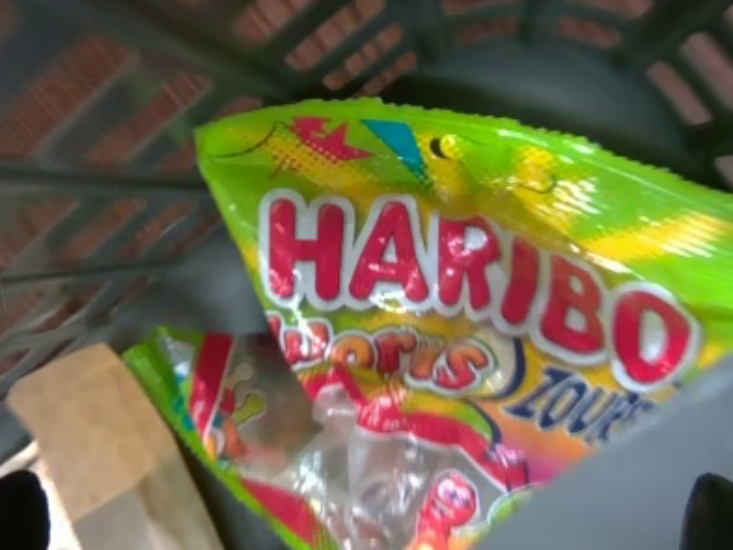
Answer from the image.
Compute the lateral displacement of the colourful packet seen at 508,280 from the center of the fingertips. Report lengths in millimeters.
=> right by 33mm
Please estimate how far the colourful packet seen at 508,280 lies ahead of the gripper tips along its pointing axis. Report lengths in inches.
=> 1.9in
